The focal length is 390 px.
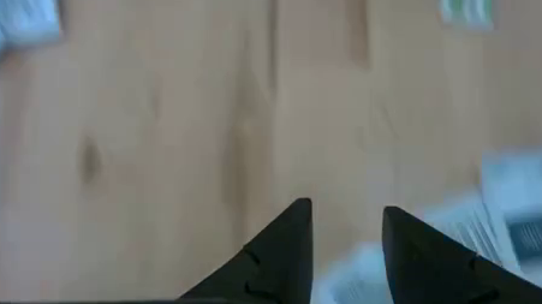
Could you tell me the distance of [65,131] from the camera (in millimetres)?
188

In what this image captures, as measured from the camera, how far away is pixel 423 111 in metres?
0.166

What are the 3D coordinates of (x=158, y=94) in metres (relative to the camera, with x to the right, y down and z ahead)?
(-0.051, -0.026, 0.185)

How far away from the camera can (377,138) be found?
0.166 metres

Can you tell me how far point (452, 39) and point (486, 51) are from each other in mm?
16

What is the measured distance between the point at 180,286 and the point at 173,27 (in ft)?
0.390

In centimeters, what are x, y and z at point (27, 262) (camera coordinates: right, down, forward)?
(-10.4, 4.8, 17.8)

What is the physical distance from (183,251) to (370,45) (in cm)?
12.3

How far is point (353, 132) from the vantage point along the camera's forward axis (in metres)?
0.169

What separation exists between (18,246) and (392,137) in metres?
0.169

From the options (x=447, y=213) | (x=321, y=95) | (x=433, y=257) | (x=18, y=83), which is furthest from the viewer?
(x=18, y=83)

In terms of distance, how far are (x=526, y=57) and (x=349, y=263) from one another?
0.122 meters

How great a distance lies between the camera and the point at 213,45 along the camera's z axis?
18.7 centimetres

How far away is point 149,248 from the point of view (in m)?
0.171

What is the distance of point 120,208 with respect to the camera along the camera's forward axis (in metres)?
0.177

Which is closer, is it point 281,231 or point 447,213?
point 281,231

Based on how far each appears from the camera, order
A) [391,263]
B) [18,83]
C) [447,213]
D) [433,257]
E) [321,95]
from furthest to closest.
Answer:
[18,83], [321,95], [447,213], [391,263], [433,257]

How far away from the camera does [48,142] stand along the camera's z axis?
0.188m

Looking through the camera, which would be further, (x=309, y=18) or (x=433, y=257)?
(x=309, y=18)

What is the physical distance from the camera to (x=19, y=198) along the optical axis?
184 millimetres

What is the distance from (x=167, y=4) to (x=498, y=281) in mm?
185

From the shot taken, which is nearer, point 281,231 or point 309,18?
point 281,231

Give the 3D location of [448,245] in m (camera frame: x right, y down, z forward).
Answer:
(0.037, 0.019, 0.076)
